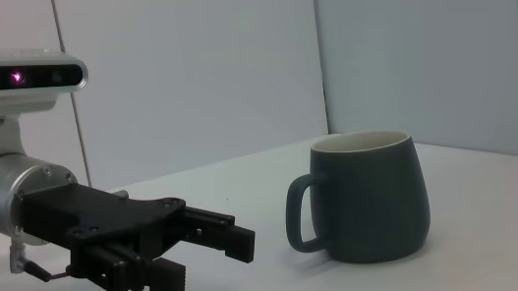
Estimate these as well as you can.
grip width for the cup @ 369,193	0.11 meters.
